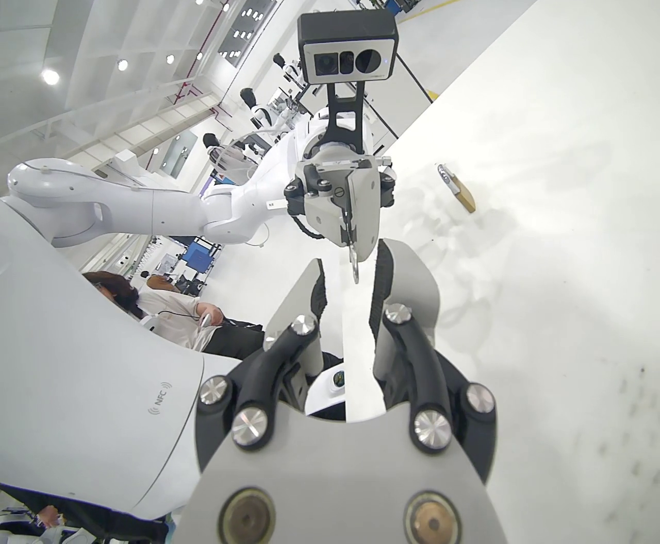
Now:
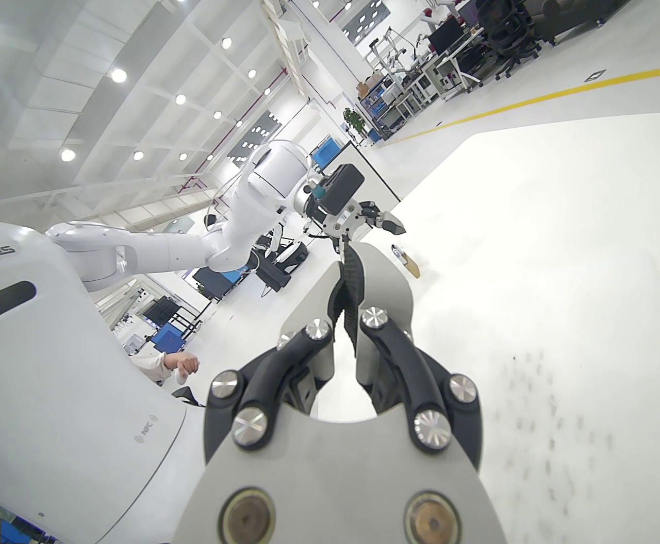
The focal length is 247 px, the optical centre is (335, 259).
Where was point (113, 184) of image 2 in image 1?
[104, 103]
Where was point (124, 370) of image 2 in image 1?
[125, 340]
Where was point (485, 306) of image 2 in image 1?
[588, 275]
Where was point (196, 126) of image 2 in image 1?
[180, 17]
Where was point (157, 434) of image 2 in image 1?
[175, 400]
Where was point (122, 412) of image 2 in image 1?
[132, 386]
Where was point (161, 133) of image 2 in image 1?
[141, 33]
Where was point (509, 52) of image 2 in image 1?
out of view
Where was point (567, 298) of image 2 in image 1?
out of view
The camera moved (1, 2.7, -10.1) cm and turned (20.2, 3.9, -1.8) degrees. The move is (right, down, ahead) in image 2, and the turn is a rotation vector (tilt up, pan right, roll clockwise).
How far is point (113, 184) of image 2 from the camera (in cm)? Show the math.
Match in image 1: (104, 103)
Lens distortion: too large to triangulate
Estimated depth ≈ 440.5 cm
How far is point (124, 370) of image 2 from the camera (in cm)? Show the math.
Match in image 1: (125, 340)
Lens distortion: too large to triangulate
Estimated depth ≈ 32.1 cm
